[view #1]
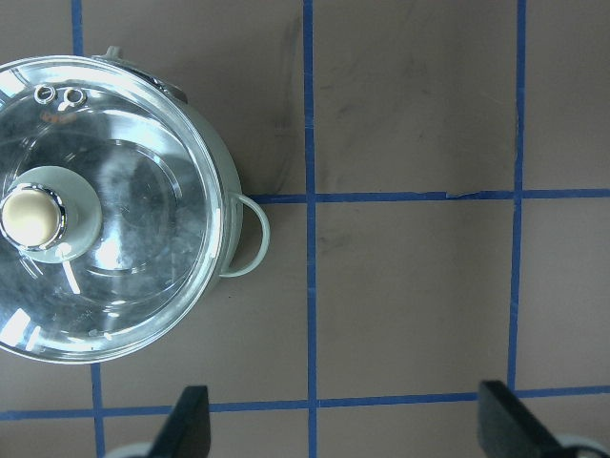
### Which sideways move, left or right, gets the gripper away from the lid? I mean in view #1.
right

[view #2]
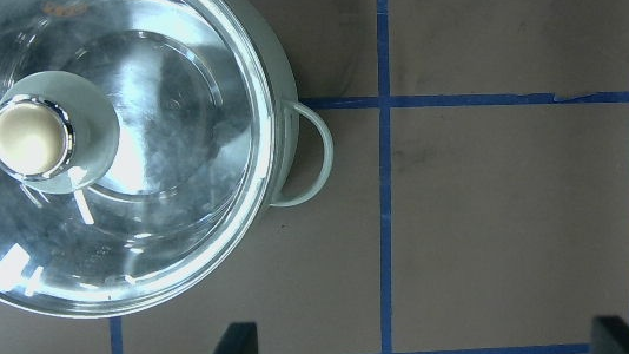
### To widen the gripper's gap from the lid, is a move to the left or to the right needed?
right

